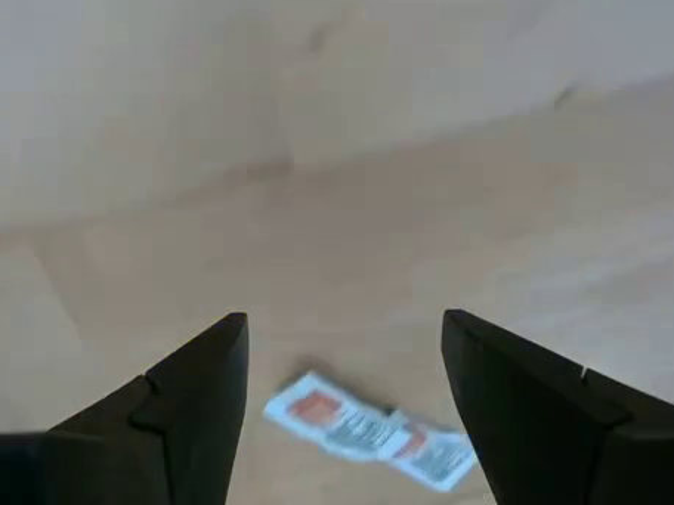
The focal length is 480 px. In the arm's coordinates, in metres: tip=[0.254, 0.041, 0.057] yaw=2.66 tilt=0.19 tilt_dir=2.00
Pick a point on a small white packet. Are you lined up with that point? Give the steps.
Small white packet: pixel (315, 409)
Going straight down, the gripper lands at: (301, 218)
Gap right in the picture: about 0.006 m
Gap up in the picture: about -0.086 m
Picture right, in the arm's axes = (cos(yaw), sin(yaw)) = (cos(2.66), sin(2.66)) = (-0.886, 0.463)
Picture up, in the arm's axes = (-sin(yaw), cos(yaw)) = (-0.463, -0.886)
Move = gap right * picture right + gap up * picture up = 0.006 * (-0.886, 0.463) + (-0.086) * (-0.463, -0.886) = (0.035, 0.079) m
Goal = tip + move = (0.254, 0.041) + (0.035, 0.079) = (0.289, 0.120) m
Length of the move = sqrt(0.035^2 + 0.079^2) = 0.086 m
Lined up (within 0.02 m)? 0.086 >= 0.02, so no
